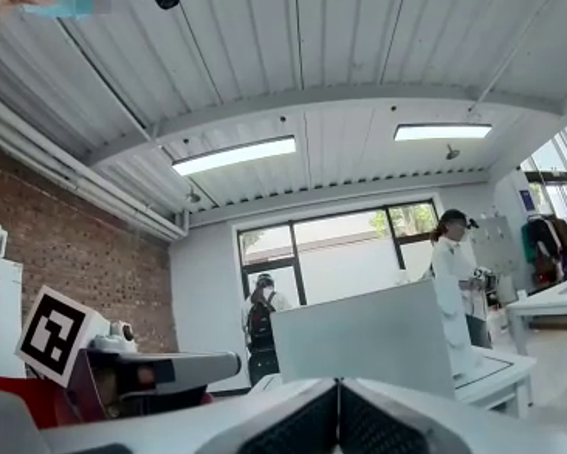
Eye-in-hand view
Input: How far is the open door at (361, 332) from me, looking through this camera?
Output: about 0.34 meters
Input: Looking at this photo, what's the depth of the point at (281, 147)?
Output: about 2.21 meters
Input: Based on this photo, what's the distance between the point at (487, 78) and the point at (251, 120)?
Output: about 2.42 meters
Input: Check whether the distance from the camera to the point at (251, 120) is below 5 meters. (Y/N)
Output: Y
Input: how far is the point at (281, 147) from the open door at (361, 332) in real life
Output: about 2.09 meters
